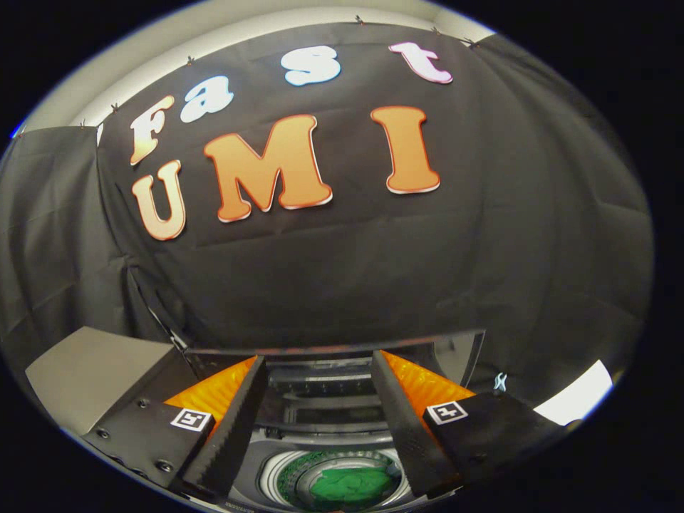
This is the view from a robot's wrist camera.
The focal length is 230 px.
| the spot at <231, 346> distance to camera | 93.0 cm. |
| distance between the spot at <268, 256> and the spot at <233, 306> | 30.2 cm. |
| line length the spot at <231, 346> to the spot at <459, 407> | 111.0 cm. |
